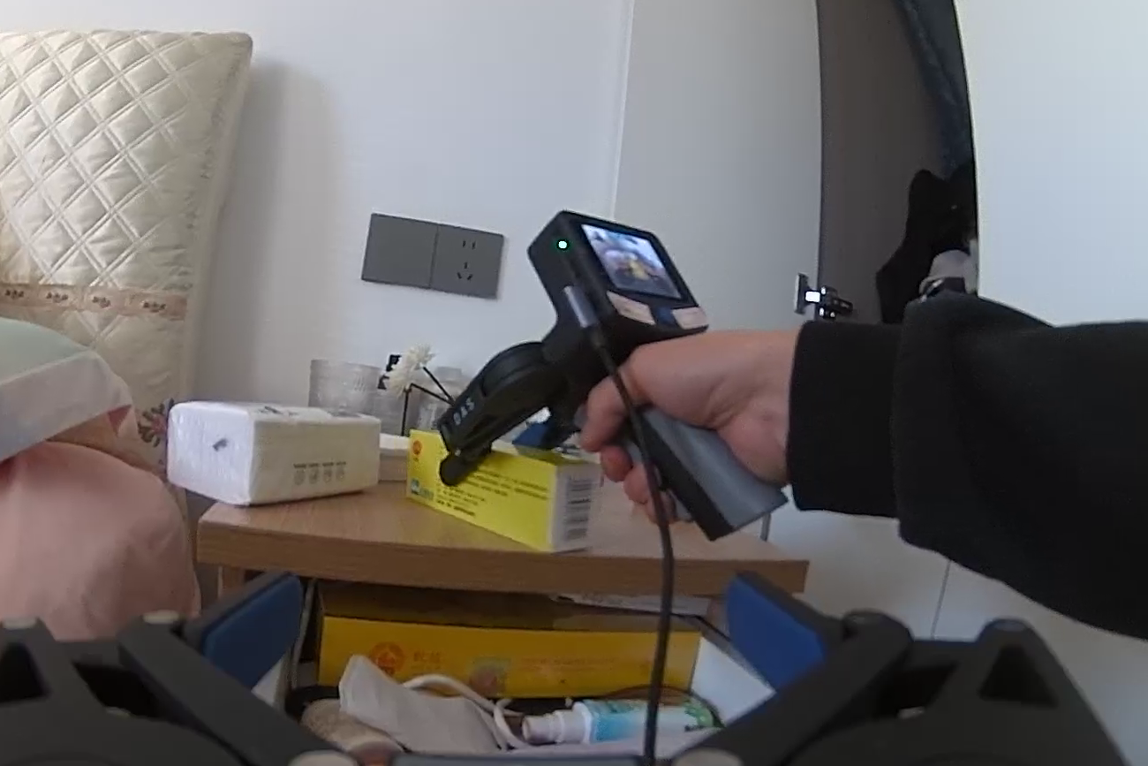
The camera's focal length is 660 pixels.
**Suppose the planner flips the frame vertically. Which side, left or right, holds the white tissue pack?**
left

**Suppose the planner mirrors the frame horizontally. Which side, left or right, holds the white tissue pack?**
right

